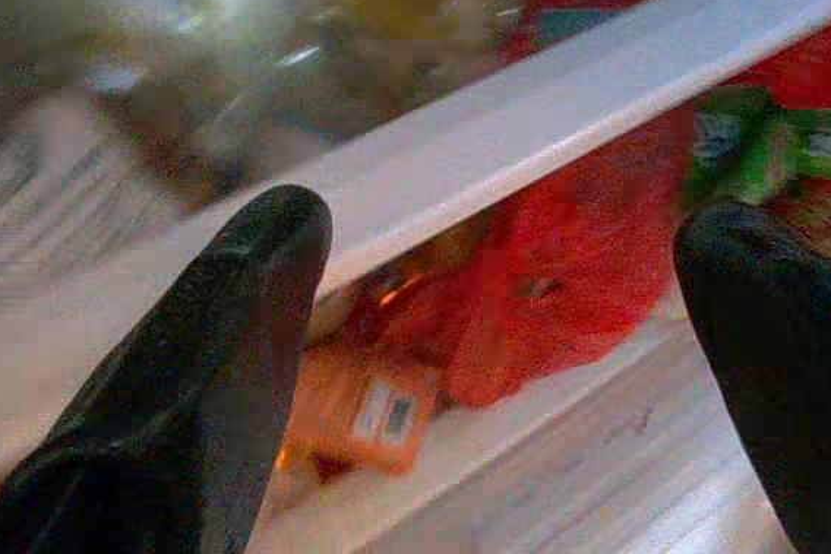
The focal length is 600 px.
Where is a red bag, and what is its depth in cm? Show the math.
Position in the image: (571, 268)
Opposite edges: (445, 374), (685, 163)
Apparent size = √((685 - 445)² + (374 - 163)²) = 320 px
Actual size ≈ 15.2 cm
Distance from the camera = focal length · actual size / apparent size = 600 · 15.2 / 320 = 28.5 cm
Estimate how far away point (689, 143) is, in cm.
27.1
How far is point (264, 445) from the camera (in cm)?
7.7
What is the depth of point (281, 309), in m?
0.079
